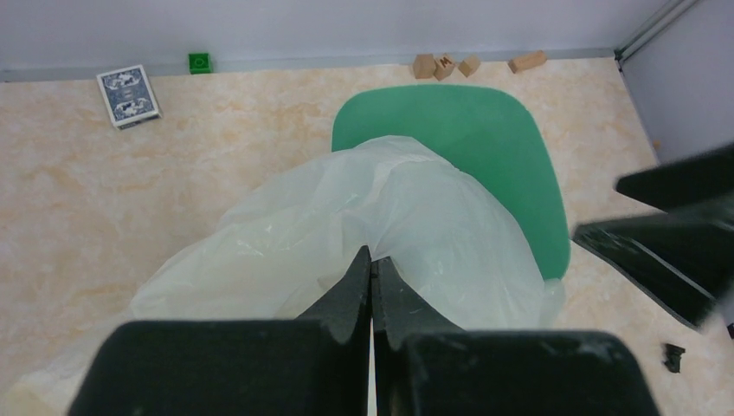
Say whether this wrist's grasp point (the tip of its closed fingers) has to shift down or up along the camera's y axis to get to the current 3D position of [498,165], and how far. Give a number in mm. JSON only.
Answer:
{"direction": "up", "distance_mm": 62}

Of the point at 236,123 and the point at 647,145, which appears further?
the point at 647,145

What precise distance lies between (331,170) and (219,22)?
48.4 centimetres

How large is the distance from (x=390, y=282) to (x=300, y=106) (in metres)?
0.561

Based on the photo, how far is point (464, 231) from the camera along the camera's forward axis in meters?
0.205

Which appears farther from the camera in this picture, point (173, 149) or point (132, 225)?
point (173, 149)

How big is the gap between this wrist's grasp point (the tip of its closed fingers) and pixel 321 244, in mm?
56

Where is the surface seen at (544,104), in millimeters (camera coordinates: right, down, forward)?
(325, -197, 709)

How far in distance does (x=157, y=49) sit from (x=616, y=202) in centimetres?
82.3

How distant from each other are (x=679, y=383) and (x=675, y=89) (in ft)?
1.774

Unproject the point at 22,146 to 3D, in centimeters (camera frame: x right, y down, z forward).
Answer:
(-49.5, -8.6, 52.2)

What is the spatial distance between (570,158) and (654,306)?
286 mm

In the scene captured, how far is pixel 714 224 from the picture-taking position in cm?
17.4

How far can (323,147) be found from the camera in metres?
0.602

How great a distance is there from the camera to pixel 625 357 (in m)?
0.032

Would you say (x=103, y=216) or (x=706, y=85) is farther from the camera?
(x=706, y=85)

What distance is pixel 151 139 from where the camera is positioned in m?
0.557

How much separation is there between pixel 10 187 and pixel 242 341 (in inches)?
26.60

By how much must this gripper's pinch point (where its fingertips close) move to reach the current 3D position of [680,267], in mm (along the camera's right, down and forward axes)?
(162, 12, 46)

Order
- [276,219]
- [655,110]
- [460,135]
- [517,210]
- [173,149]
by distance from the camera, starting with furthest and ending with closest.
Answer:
[655,110] → [173,149] → [460,135] → [517,210] → [276,219]

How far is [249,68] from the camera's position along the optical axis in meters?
0.630

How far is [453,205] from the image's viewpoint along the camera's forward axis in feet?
0.679

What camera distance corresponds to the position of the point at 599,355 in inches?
1.24

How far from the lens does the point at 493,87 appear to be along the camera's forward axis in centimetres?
70.0

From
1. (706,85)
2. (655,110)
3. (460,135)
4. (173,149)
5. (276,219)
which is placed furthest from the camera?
(655,110)

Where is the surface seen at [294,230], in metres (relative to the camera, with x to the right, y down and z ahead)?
(-0.042, 0.012, 0.203)

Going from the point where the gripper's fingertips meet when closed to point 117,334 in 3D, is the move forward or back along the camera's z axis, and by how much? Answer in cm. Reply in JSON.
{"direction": "back", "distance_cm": 11.5}
